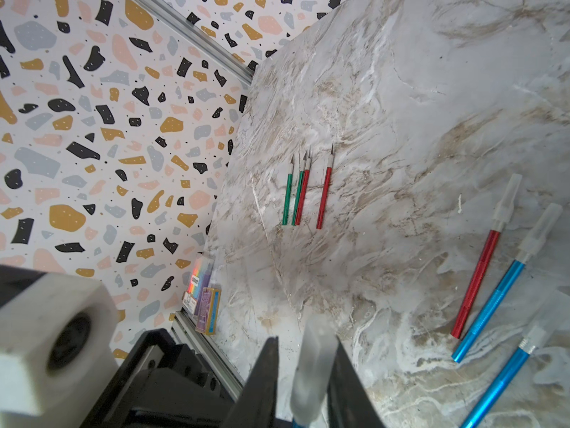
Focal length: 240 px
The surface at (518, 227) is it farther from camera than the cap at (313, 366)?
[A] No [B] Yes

B

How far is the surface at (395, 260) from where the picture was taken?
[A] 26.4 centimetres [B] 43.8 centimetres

A

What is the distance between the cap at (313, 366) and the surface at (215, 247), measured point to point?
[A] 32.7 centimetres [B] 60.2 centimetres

B

